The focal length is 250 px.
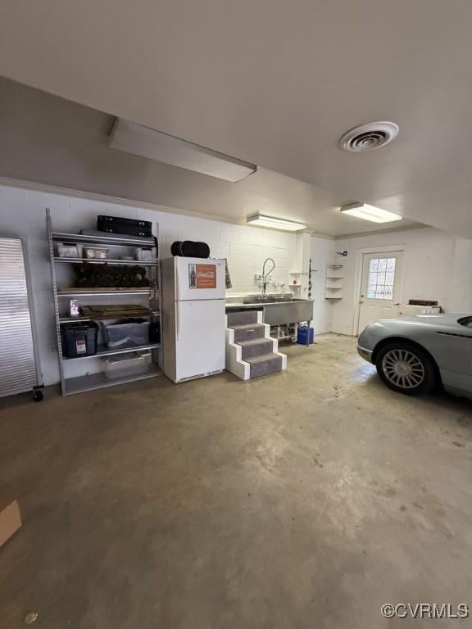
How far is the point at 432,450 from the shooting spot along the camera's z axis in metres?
1.98

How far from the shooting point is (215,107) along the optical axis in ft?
3.70

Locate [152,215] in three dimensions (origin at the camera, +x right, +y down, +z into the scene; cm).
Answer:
(-124, -145, 364)

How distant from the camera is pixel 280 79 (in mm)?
962

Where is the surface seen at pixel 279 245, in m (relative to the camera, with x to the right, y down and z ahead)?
(0.91, -1.46, 5.21)

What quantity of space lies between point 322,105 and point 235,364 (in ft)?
9.40

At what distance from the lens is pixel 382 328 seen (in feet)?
9.87

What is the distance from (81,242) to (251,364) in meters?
2.66

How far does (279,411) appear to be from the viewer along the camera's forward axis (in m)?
2.54

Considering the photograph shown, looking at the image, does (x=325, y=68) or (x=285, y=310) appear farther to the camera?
(x=285, y=310)

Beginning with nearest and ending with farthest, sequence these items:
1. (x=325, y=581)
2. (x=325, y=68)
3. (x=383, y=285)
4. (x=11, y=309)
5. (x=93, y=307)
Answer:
1. (x=325, y=68)
2. (x=325, y=581)
3. (x=11, y=309)
4. (x=93, y=307)
5. (x=383, y=285)

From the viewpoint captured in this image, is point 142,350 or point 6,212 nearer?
point 6,212

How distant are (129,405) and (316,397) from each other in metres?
2.07

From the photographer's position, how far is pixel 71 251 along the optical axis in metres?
2.79

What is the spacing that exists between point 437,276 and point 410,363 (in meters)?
2.82

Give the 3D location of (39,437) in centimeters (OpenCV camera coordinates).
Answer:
(-166, 104, 209)

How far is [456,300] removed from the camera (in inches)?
170

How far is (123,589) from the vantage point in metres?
1.07

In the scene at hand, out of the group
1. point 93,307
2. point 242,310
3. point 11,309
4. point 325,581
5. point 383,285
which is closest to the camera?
point 325,581

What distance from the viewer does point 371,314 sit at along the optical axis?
564cm

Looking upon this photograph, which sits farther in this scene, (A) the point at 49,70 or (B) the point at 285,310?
(B) the point at 285,310

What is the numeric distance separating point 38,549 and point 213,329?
94.8 inches

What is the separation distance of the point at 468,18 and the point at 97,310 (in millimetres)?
3482
